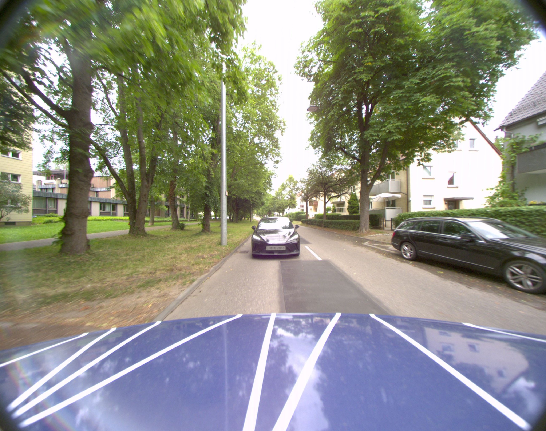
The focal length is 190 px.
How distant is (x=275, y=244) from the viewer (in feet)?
21.4

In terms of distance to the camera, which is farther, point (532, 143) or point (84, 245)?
point (532, 143)

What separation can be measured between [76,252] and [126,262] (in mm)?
1513

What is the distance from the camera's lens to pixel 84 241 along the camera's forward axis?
21.3ft

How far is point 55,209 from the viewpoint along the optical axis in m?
27.7

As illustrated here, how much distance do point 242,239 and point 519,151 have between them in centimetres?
1681

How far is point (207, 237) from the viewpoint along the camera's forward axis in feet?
43.8

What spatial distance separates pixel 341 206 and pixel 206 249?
96.7 ft

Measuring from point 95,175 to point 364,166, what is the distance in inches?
2111

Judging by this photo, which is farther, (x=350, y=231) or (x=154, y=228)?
(x=154, y=228)

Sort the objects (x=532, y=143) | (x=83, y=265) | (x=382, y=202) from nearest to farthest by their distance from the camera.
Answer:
(x=83, y=265) < (x=532, y=143) < (x=382, y=202)

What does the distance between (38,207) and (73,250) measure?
1290 inches

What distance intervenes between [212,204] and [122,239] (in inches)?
225

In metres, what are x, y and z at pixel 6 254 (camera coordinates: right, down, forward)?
(-9.80, 1.36, 7.01)

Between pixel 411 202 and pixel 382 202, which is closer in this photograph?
pixel 411 202

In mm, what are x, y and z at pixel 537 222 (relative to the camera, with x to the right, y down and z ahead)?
(7263, 146, 5286)

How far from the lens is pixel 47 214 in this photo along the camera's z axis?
2684cm

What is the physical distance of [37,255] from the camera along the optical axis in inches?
289

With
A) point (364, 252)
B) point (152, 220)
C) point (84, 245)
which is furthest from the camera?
point (152, 220)

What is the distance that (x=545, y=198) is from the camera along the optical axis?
996 centimetres

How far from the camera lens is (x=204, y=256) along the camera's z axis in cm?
695

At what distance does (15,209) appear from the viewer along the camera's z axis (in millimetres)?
18490

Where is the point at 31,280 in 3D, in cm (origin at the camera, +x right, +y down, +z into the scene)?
(-577, 150, 457)
